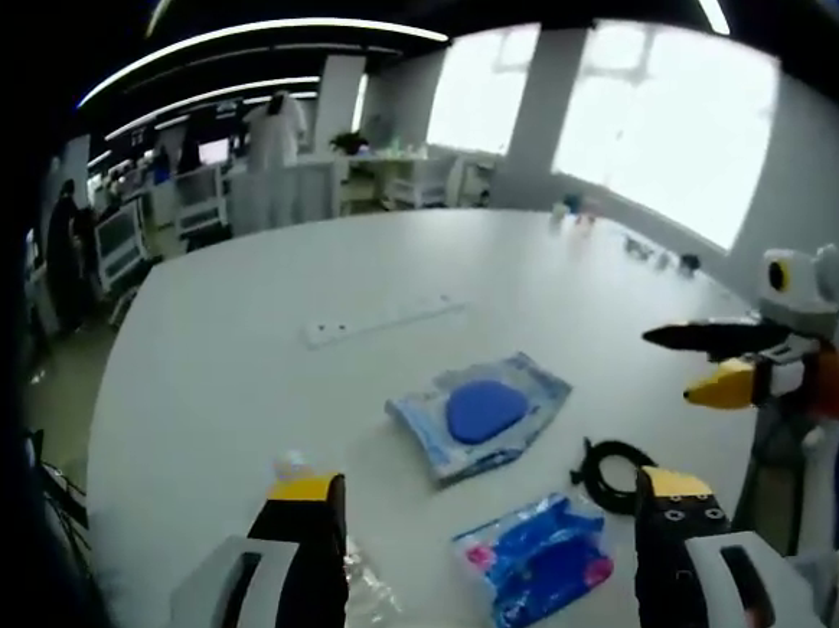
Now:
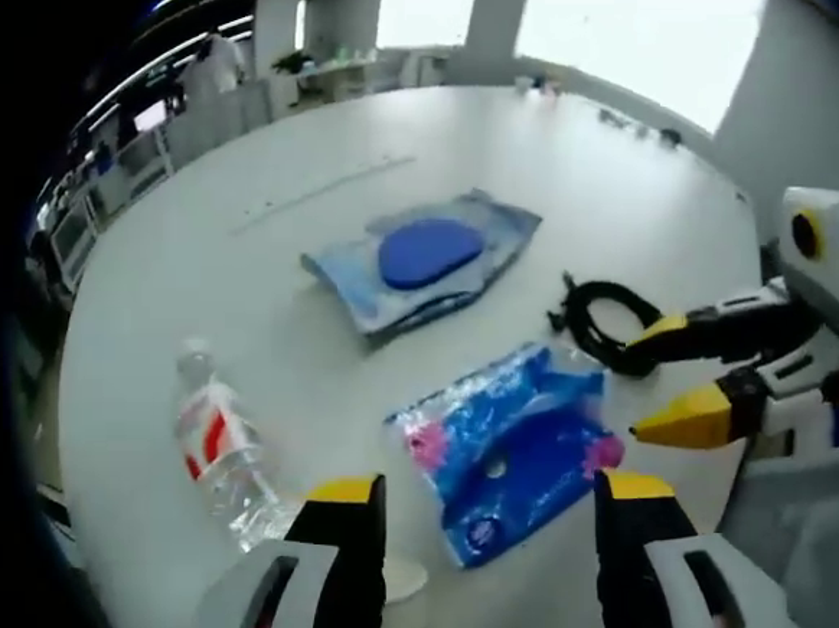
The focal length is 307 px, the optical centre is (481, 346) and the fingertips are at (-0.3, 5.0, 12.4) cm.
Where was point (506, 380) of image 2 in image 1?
[538, 516]
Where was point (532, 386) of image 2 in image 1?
[555, 523]
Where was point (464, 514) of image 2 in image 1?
[503, 602]
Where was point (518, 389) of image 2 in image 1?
[546, 523]
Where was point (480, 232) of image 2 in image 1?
[524, 397]
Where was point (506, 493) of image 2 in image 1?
[531, 590]
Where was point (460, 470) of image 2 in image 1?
[508, 575]
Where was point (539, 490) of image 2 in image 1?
[552, 590]
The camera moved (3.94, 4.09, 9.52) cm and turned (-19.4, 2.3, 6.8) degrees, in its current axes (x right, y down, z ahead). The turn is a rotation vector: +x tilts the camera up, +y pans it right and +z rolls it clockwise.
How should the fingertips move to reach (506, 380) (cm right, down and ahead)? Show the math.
Match in image 1: (538, 516)
Lens distortion: too large to triangulate
Depth ≈ 21.0 cm
Right of the camera = (x − centre x) × depth ÷ focal length = (506 − 481) × 21.0 ÷ 307 = 1.7 cm
Down from the camera = (y − centre y) × depth ÷ focal length = (380 − 346) × 21.0 ÷ 307 = 2.3 cm
From the fingertips = (right, down, depth) − fingertips = (1.7, 2.3, 21.0) − (-0.3, 5.0, 12.4) = (2.0, -2.7, 8.6) cm
Would the fingertips close on that exact spot? no
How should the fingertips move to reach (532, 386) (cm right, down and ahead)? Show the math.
Match in image 1: (555, 523)
Lens distortion: too large to triangulate
Depth ≈ 20.5 cm
Right of the camera = (x − centre x) × depth ÷ focal length = (532 − 481) × 20.5 ÷ 307 = 3.4 cm
Down from the camera = (y − centre y) × depth ÷ focal length = (386 − 346) × 20.5 ÷ 307 = 2.7 cm
From the fingertips = (right, down, depth) − fingertips = (3.4, 2.7, 20.5) − (-0.3, 5.0, 12.4) = (3.7, -2.3, 8.1) cm
Would the fingertips close on that exact spot? no
